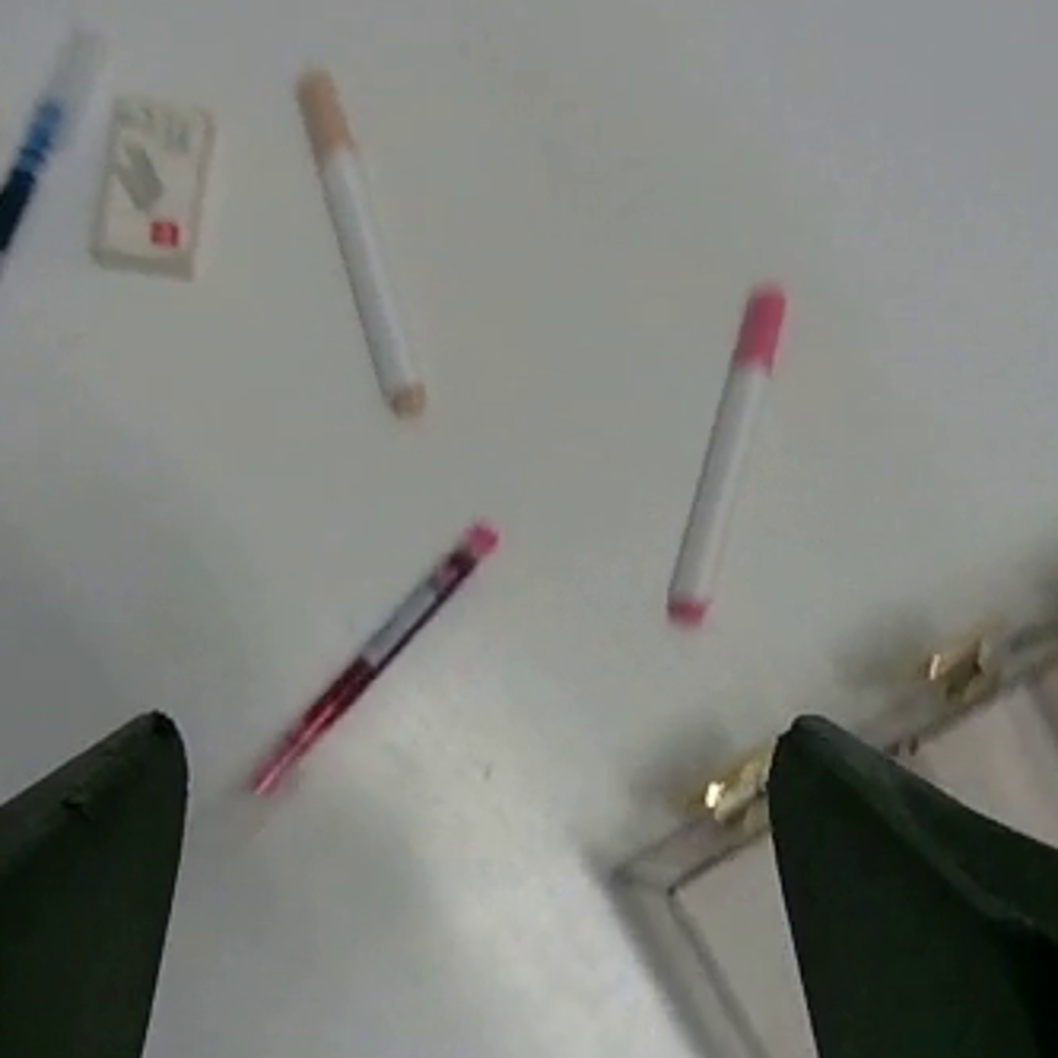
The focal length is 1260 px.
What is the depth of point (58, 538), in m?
0.393
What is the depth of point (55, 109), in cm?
41.3
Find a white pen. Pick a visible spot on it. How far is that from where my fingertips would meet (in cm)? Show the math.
Where the fingertips would meet: at (476, 750), depth ≈ 14.9 cm
White pen: at (325, 115), depth ≈ 42.3 cm
Forward = object depth - fingertip depth = 42.3 - 14.9 = 27.4 cm
Right of the fingertips ≈ -5.6 cm
Down from the fingertips ≈ -17.5 cm
Straight-line distance = sqrt(forward^2 + right^2 + down^2) = sqrt(27.4^2 + (-5.6)^2 + (-17.5)^2) = 33.0 cm
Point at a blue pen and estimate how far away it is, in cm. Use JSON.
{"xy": [65, 100], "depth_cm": 41.7}
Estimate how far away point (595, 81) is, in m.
0.448
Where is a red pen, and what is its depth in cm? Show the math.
Pixel: (481, 538)
Edges: (252, 789), (493, 527)
Apparent size = sqrt((493 - 252)^2 + (789 - 527)^2) = 356 px
True size ≈ 11.3 cm
Distance from the camera = focal length * true size / apparent size = 1260 * 11.3 / 356 = 40.0 cm
